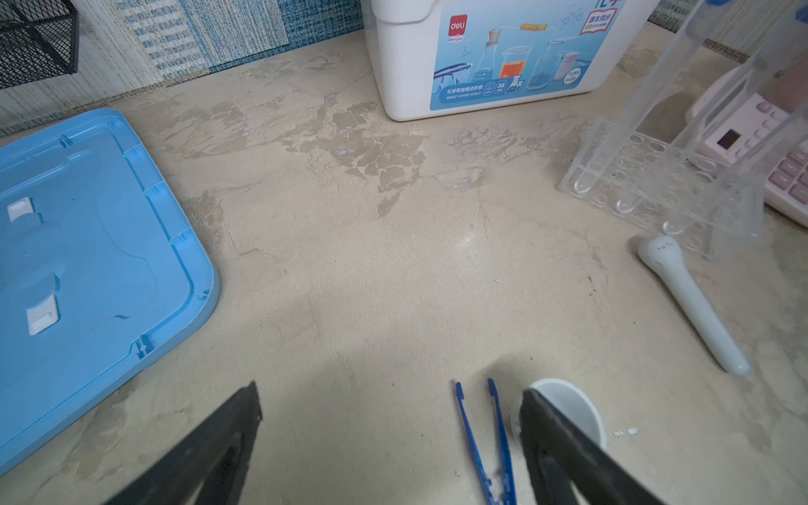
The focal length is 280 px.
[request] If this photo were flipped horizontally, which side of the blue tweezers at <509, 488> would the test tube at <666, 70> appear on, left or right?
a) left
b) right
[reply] a) left
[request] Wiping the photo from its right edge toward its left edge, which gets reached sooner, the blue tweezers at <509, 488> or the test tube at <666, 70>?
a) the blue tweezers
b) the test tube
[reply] b) the test tube
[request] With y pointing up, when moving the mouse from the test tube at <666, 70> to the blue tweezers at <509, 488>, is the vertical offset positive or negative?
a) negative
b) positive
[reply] a) negative
